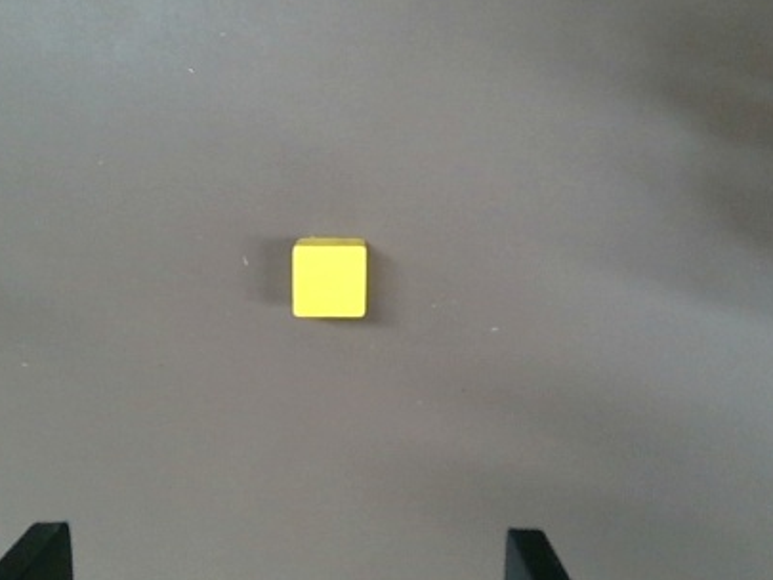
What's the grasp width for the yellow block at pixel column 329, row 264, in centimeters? 5.0 centimeters
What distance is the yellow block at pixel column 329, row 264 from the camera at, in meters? 0.507 meters
